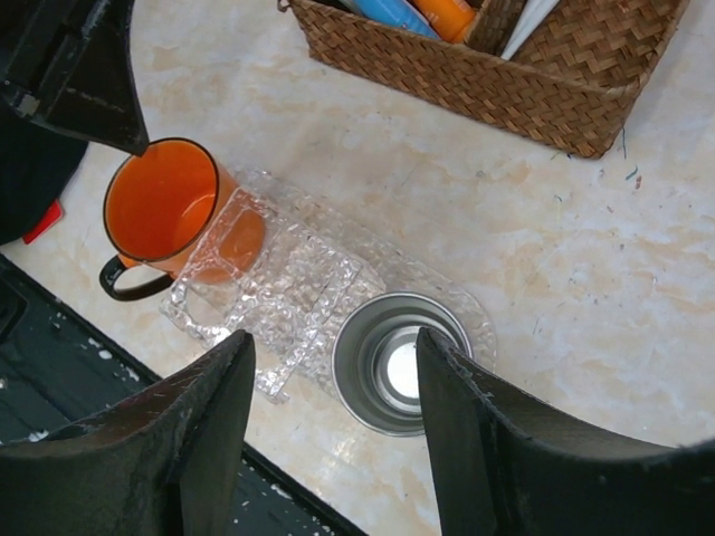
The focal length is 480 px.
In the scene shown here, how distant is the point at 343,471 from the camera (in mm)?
339

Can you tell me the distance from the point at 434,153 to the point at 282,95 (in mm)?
148

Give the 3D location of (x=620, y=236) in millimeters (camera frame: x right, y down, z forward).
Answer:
(183, -22, 338)

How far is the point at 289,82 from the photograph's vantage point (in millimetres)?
428

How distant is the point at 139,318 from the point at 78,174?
0.163 metres

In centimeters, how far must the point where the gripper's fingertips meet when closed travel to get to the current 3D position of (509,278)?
23.0

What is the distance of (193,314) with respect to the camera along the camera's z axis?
1.022 feet

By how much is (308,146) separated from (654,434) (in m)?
0.325

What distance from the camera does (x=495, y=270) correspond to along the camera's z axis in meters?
0.351

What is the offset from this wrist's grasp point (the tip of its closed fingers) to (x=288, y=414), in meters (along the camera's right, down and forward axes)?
(-0.044, 0.088, 0.209)

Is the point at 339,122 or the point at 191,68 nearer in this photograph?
the point at 339,122

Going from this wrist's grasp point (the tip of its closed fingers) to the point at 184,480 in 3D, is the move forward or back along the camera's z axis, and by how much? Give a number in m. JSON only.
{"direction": "back", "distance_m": 0.066}

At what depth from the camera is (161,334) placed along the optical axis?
1.298 feet

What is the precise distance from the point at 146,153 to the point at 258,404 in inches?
7.84

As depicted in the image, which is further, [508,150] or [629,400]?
[508,150]

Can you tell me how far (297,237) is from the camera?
15.24 inches

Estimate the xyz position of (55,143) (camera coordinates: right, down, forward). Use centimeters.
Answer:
(-28.8, -11.9, 45.1)

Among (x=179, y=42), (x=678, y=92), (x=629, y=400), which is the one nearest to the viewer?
(x=629, y=400)

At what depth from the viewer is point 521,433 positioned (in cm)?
7.2

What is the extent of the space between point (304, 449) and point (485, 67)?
0.290 m

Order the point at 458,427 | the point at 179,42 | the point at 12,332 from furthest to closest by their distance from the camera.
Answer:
the point at 179,42
the point at 12,332
the point at 458,427

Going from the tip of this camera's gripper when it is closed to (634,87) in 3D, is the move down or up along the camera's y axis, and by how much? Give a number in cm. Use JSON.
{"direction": "up", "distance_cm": 12.5}

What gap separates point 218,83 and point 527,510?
1.503 feet

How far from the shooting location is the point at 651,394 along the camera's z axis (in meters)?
0.311

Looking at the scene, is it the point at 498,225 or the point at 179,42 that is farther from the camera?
the point at 179,42

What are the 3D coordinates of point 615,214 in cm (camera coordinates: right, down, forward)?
(18.1, -3.7, 34.2)

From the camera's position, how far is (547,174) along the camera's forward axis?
1.179ft
